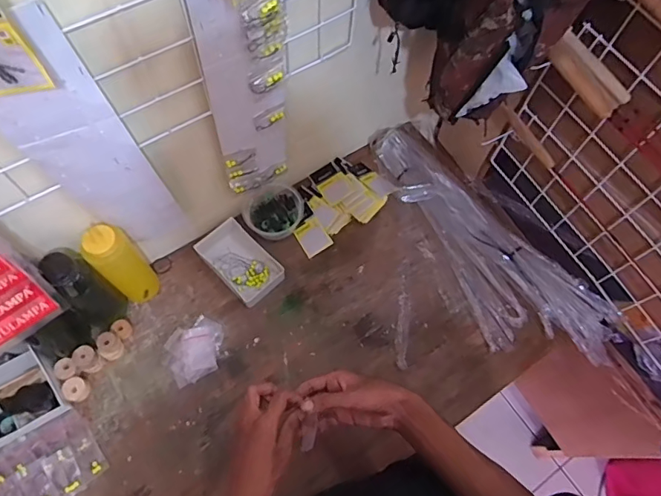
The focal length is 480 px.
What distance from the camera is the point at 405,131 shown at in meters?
0.919

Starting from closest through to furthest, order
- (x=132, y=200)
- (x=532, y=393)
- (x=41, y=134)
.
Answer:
(x=41, y=134) → (x=132, y=200) → (x=532, y=393)

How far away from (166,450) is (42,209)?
0.382 meters

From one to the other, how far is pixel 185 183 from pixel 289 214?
0.197 metres

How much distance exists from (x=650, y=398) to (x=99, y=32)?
0.992 m

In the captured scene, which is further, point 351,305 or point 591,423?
point 591,423

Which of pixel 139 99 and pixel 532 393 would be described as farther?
pixel 532 393

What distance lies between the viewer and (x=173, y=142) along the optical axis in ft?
2.086

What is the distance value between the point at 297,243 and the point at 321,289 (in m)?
0.091

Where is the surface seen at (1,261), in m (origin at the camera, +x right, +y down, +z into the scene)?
(-0.360, 0.015, 0.526)

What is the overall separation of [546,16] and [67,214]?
65.7 cm

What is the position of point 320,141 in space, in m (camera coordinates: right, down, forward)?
(-0.017, -0.185, 0.835)

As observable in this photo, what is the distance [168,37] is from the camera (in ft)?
1.589

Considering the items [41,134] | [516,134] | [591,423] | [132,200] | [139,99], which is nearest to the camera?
[41,134]

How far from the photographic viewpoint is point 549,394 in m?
1.129

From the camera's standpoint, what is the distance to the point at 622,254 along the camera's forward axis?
75.6cm

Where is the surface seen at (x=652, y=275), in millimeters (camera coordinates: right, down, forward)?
(486, 42, 727)

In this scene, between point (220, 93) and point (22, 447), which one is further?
point (22, 447)

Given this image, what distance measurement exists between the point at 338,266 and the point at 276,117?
0.283 metres

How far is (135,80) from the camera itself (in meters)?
0.507

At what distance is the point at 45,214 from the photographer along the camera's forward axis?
649mm

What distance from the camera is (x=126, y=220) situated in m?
0.670

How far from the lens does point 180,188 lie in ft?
2.277
